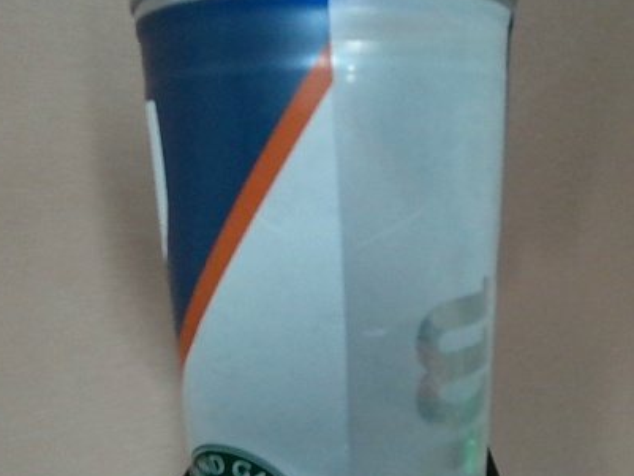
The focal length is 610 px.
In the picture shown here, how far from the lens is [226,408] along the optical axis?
10.5 centimetres

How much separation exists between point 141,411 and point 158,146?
4.34 inches

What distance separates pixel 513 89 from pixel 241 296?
11.1 cm

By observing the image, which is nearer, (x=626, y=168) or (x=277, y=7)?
(x=277, y=7)

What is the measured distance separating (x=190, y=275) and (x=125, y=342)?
0.300 ft

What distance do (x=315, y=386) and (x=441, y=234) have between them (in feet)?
0.107

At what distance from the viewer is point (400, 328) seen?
0.331 ft

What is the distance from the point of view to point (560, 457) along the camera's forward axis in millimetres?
187

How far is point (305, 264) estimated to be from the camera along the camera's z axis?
98mm

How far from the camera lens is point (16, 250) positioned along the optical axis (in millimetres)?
182

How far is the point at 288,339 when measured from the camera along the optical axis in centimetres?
10.0

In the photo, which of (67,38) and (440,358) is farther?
(67,38)

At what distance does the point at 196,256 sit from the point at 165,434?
0.350ft

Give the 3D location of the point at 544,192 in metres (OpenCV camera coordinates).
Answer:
(0.067, -0.014, 0.175)

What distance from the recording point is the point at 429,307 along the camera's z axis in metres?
0.101

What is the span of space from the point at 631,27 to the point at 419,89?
111mm

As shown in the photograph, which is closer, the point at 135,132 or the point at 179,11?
the point at 179,11

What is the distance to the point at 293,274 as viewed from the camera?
9.8cm

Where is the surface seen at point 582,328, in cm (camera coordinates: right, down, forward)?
(8.2, 2.8, 18.1)

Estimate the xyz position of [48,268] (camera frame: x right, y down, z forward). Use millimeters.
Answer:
(-76, 9, 183)

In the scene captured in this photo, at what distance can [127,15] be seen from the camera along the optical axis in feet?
0.564
